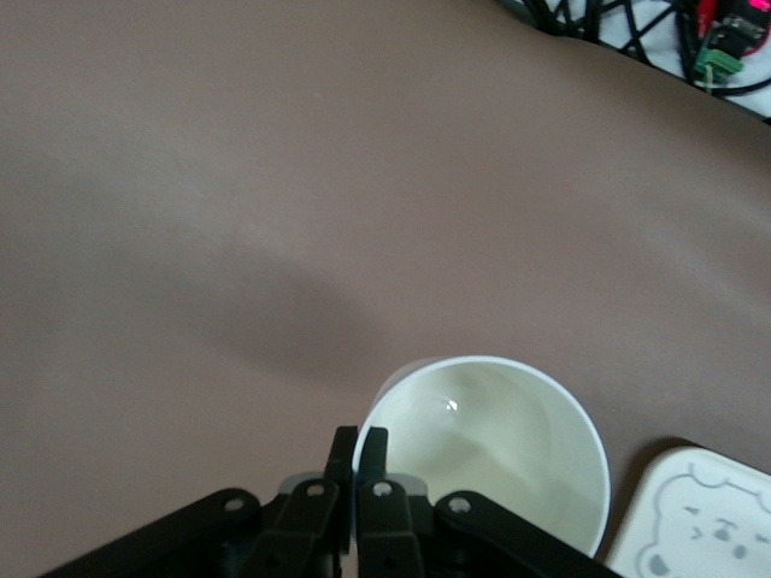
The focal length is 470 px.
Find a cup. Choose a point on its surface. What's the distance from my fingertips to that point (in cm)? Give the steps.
Where the fingertips would meet: pixel (360, 470), depth ≈ 16.4 cm
Cup: pixel (506, 446), depth ≈ 18.8 cm
Ahead = object depth − fingertip depth = 18.8 − 16.4 = 2.4 cm
Right of the fingertips ≈ 5.8 cm
Down from the fingertips ≈ -0.1 cm
Straight-line distance = √(ahead² + right² + down²) = √(2.4² + 5.8² + (-0.1)²) = 6.3 cm
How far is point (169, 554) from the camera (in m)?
0.094
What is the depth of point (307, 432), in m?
0.329
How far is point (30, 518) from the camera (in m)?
0.333
